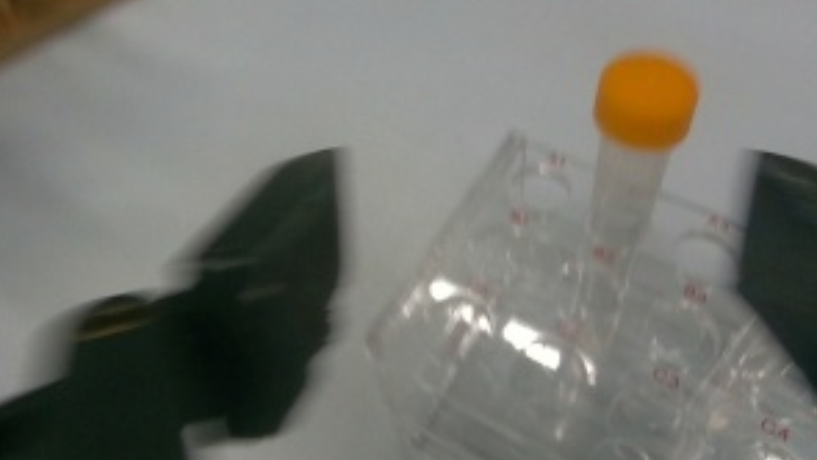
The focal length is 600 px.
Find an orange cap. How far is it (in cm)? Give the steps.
Position in the image: (646, 95)
Edges: (596, 101), (696, 101)
Size in pixels = 696 - 596 = 100 px
Actual size ≈ 2.0 cm
Depth = focal length * actual size / size in pixels = 600 * 2.0 / 100 = 12.0 cm
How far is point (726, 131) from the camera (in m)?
0.282
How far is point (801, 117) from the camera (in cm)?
28.6
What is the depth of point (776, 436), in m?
0.127
